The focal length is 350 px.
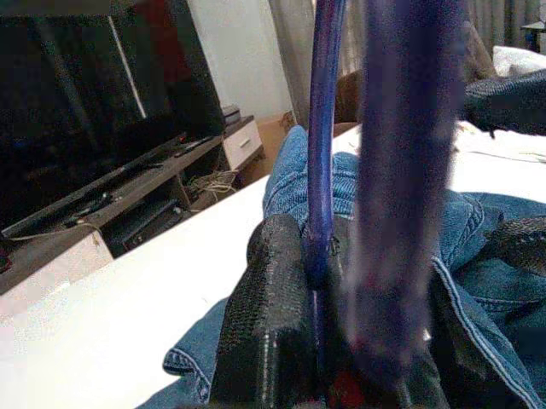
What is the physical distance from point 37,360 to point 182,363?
1.003 ft

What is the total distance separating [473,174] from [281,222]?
574 mm

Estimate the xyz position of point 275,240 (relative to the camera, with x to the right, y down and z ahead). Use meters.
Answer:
(0.001, 0.007, 0.072)

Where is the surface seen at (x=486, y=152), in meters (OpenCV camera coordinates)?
(0.374, -0.097, 0.592)

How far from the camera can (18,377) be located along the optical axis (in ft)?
1.33

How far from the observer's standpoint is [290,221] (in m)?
0.08

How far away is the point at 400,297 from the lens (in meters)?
0.06

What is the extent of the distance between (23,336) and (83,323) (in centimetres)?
9.5

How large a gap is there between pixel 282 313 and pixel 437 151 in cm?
3.9

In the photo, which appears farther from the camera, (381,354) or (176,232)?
(176,232)

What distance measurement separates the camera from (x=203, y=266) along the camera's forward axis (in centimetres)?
52.0

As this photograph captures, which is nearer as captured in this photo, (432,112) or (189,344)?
(432,112)

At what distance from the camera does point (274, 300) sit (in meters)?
0.06

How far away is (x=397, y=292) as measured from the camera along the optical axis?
2.50 inches

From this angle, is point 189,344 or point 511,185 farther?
point 511,185

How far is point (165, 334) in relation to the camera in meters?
0.40

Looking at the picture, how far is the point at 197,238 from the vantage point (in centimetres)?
62.1

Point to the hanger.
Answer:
(322, 128)
